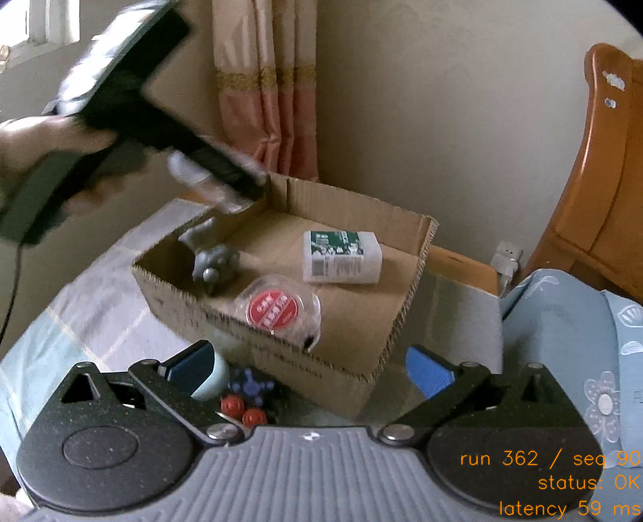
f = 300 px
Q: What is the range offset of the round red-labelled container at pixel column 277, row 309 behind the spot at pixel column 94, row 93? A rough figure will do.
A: About 162 mm
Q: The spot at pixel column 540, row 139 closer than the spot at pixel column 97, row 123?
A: No
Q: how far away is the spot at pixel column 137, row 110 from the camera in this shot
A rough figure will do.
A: About 127 mm
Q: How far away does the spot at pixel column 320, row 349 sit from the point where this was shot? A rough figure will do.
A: About 279 mm
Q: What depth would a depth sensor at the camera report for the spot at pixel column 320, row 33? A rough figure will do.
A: About 689 mm
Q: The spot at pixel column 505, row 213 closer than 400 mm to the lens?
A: No
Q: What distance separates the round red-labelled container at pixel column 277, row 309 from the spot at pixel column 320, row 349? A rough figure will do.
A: About 60 mm
